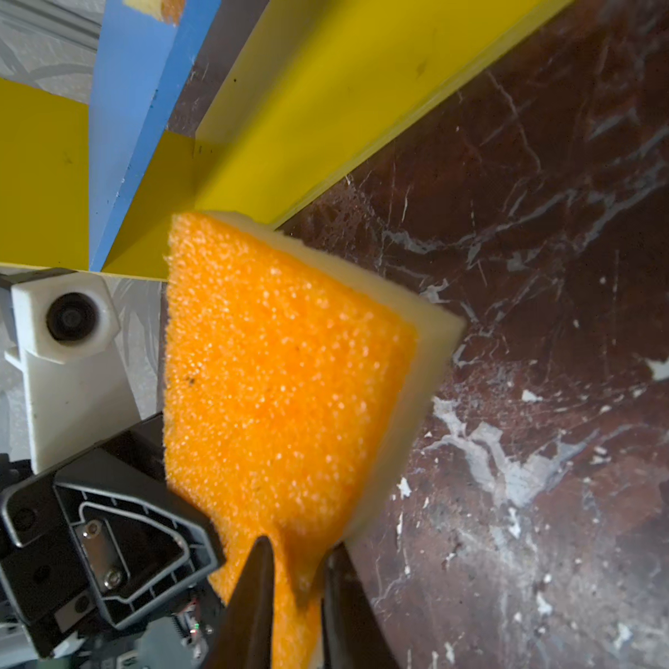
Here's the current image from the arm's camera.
* **the orange-backed sponge lateral offset (centimeters; count right as positive):** +0.4
